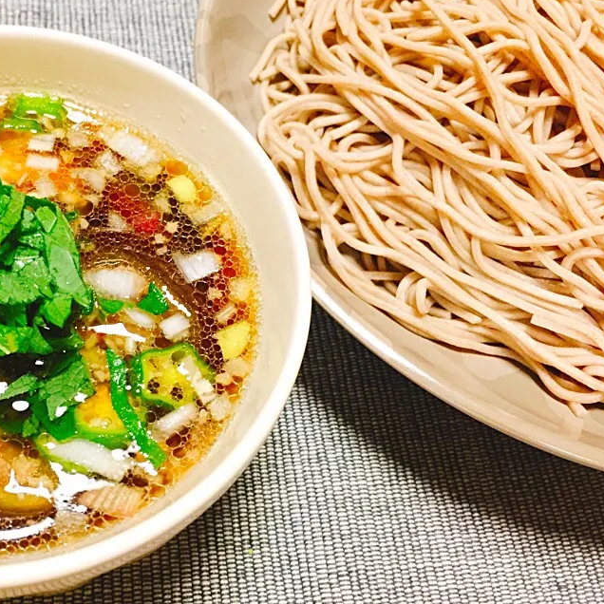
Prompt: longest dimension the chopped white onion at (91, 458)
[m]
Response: roughly 0.021m

